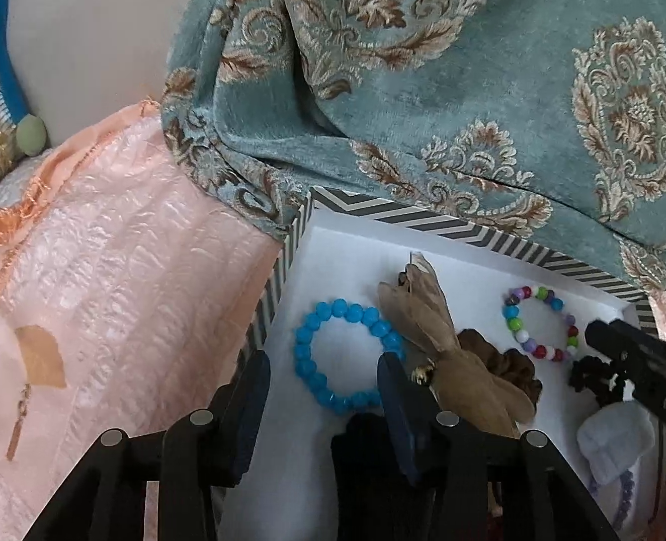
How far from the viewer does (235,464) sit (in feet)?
0.204

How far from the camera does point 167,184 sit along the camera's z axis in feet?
0.754

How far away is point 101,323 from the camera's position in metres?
0.159

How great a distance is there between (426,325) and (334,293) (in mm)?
62

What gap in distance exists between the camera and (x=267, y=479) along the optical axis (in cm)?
12.1

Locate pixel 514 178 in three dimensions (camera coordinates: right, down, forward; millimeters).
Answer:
(166, -86, 239)

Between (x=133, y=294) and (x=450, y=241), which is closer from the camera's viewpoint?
(x=133, y=294)

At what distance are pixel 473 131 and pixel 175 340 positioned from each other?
277 mm

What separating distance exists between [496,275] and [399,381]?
152 millimetres

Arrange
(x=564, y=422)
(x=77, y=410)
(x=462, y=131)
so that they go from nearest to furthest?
(x=77, y=410) < (x=564, y=422) < (x=462, y=131)

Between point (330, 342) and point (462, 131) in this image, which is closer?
point (330, 342)

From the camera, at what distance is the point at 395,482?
97mm

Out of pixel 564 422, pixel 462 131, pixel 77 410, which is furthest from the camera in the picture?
pixel 462 131

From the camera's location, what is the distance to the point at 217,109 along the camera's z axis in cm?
21.3

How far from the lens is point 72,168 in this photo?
22.3 cm

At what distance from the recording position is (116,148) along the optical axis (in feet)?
0.783

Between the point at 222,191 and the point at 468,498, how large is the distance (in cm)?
23.2

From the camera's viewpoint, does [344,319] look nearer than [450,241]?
Yes

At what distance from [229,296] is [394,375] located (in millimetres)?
115

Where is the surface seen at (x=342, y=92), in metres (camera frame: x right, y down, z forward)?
(0.009, -0.152, 0.233)

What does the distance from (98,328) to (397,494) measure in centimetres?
19.4

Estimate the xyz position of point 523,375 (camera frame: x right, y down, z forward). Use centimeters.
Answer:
(11.0, 5.8, 14.7)

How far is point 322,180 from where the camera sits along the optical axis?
0.238 meters
